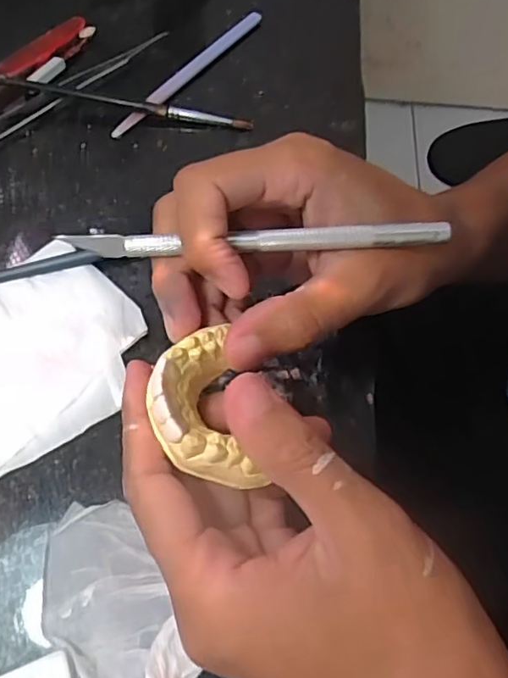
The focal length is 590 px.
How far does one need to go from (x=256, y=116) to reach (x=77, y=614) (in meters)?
0.276

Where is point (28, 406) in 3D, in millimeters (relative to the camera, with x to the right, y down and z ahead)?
(-101, 30, 260)

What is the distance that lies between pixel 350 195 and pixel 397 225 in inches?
0.78

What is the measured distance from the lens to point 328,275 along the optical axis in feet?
0.688

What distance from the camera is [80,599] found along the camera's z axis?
0.768ft

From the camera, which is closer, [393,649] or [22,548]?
[393,649]

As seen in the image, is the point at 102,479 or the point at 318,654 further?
the point at 102,479

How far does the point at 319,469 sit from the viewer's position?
17.2 centimetres

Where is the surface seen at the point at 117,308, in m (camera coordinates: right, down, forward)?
(-0.066, -0.015, 0.280)

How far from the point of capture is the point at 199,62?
0.360 meters

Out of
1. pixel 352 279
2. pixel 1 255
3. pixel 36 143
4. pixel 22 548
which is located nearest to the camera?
pixel 352 279

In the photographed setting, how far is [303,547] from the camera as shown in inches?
7.20

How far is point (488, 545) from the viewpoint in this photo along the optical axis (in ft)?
1.439

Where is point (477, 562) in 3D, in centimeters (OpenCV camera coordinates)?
(15.2, 15.2, 43.4)

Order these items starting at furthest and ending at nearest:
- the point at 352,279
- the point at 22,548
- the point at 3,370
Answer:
the point at 3,370 → the point at 22,548 → the point at 352,279

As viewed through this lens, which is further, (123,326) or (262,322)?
(123,326)

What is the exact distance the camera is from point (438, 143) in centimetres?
52.9

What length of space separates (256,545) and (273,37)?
32.4 cm

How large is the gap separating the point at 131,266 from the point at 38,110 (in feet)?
0.420

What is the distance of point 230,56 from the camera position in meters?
0.371

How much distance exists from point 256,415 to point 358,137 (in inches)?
8.90

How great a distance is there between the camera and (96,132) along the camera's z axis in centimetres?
34.0

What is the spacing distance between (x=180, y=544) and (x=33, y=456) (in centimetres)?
10.5
